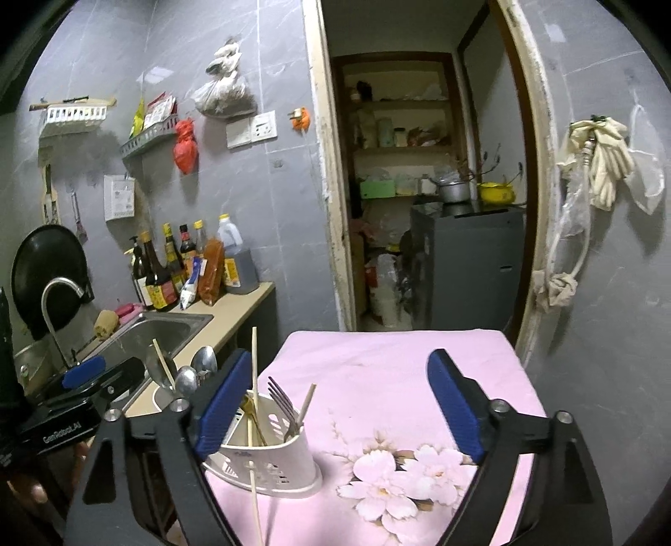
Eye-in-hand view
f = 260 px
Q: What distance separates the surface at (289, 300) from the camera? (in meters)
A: 0.866 m
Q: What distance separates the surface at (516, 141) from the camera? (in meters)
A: 0.906 m
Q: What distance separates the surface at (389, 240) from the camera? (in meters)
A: 1.917 m
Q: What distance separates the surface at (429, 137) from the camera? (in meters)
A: 1.660 m
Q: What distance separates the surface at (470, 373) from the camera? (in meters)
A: 0.379 m
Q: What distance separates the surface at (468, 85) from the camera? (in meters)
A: 1.237 m
